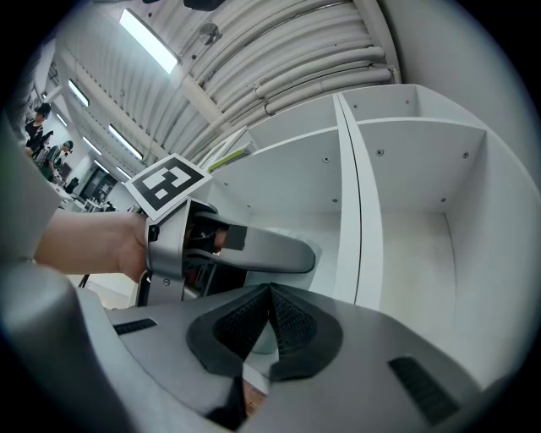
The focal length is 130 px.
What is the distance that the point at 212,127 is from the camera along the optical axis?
1151 millimetres

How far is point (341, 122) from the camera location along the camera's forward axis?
6.72 inches

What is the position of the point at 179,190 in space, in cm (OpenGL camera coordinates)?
(-8.8, 2.6, -10.5)

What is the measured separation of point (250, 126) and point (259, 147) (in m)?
0.76

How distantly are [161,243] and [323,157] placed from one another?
271 millimetres

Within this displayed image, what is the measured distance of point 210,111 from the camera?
1.16 meters

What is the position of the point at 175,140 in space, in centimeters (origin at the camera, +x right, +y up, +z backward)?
(-184.6, 148.6, -188.7)

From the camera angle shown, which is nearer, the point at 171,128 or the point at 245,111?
the point at 245,111

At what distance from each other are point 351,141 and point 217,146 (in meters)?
0.66

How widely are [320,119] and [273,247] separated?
0.51 m

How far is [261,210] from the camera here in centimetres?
48.4

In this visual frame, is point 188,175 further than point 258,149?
No

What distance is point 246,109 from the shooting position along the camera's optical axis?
3.316ft

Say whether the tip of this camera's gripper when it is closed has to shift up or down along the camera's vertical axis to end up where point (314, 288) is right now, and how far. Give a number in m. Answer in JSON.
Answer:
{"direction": "down", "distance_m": 0.121}

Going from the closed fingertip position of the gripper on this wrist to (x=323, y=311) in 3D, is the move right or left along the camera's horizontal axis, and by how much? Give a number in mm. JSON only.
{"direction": "right", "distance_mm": 30}

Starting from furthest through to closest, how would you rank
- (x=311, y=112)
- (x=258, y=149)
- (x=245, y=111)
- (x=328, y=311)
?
1. (x=245, y=111)
2. (x=258, y=149)
3. (x=311, y=112)
4. (x=328, y=311)

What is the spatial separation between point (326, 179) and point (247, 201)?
29.2cm

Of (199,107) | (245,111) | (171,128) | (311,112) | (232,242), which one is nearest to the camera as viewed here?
(232,242)

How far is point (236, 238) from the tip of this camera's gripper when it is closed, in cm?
4.2

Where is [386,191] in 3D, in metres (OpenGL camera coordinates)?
(0.253, 0.059, -0.222)

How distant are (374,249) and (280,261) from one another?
0.245ft

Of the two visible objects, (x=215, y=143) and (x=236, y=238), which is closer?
(x=236, y=238)

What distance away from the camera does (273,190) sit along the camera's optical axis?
0.36 meters

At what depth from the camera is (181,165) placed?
0.12 meters

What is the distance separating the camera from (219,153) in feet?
1.39

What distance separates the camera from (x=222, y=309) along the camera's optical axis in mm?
48

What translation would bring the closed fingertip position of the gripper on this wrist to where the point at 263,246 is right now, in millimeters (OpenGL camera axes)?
(0, 28, -3)
